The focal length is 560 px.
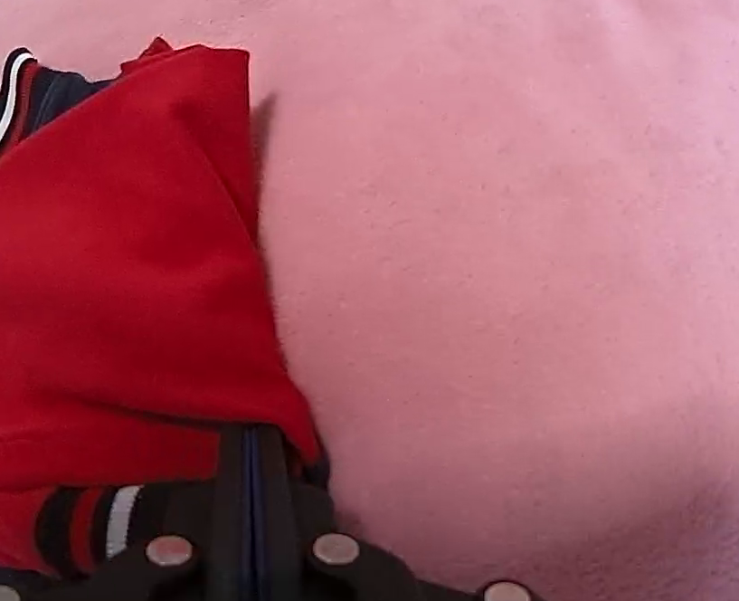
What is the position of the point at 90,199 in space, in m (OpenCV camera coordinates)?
(-0.069, -0.026, 0.124)

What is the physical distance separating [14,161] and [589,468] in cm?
16.5

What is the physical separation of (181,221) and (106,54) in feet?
0.386

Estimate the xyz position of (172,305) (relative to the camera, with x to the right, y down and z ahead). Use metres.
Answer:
(-0.042, 0.001, 0.113)

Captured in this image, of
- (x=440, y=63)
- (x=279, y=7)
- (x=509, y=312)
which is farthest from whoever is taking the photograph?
(x=279, y=7)

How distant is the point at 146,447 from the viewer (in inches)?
4.37

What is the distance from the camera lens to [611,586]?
87 millimetres

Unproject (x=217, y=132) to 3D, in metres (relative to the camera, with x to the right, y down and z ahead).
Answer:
(-0.037, -0.043, 0.131)

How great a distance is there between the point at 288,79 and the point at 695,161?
10.9 centimetres

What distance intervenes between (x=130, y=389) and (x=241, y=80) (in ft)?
0.278

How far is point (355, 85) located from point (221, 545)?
114 millimetres

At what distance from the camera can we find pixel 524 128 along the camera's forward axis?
120mm

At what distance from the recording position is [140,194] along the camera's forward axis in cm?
12.3

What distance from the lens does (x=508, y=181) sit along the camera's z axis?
11.7cm

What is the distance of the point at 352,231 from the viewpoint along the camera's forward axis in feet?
0.407

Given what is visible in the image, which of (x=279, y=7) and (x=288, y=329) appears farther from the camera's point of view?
(x=279, y=7)

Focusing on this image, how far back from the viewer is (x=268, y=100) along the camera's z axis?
14.6cm

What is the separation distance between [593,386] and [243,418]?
0.070 metres

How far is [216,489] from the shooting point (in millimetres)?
87

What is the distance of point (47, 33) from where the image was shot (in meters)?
0.213

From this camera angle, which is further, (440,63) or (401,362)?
(440,63)

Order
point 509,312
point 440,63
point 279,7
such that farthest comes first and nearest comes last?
1. point 279,7
2. point 440,63
3. point 509,312

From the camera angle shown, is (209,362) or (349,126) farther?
(349,126)
